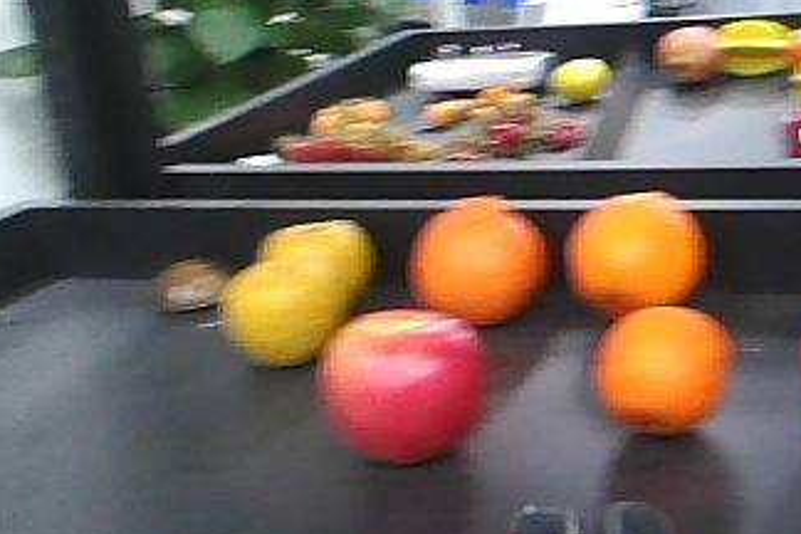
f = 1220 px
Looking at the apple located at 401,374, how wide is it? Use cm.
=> 9.6
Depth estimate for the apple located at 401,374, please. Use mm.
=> 695
